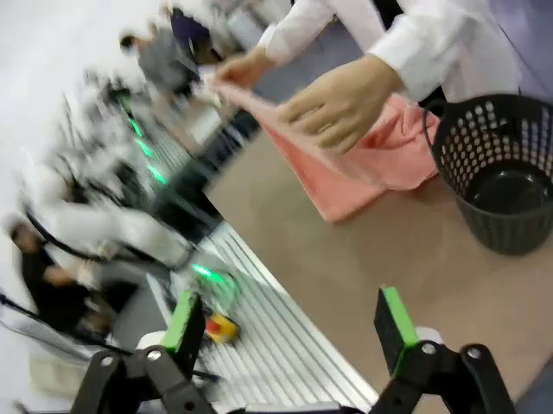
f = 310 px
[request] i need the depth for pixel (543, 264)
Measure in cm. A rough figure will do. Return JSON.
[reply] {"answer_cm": 41}
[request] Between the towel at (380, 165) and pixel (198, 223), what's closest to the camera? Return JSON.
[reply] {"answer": "towel at (380, 165)"}
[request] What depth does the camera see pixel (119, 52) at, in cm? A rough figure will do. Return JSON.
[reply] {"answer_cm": 311}
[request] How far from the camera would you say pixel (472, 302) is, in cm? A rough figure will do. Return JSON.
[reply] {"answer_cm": 47}
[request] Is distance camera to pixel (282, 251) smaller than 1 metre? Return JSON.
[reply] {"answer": true}
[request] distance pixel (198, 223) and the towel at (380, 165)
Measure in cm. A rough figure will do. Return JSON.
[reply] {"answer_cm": 204}
